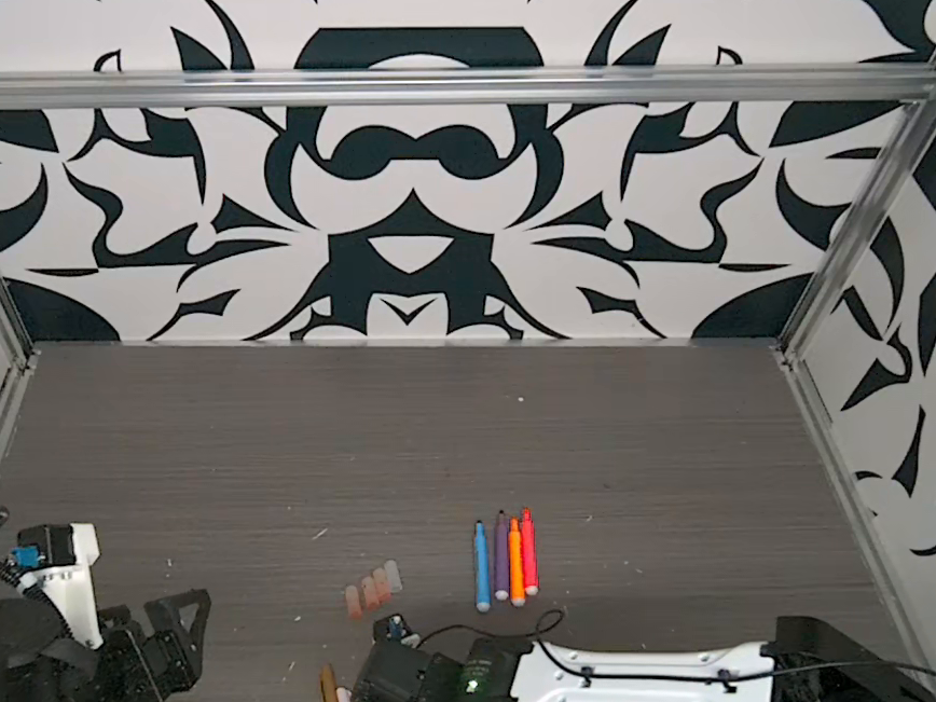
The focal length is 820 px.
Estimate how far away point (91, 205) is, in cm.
109.3
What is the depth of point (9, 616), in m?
0.48
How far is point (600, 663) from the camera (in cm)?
55.5
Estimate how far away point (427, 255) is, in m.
1.16
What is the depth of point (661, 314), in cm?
124.7
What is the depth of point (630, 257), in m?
1.16
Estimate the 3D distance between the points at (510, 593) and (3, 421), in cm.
77.7
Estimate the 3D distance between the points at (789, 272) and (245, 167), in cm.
78.1
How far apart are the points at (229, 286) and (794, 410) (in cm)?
84.0
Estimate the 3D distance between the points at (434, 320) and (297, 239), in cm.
24.7
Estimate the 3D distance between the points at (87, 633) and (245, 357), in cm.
73.4
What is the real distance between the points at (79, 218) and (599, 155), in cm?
69.2
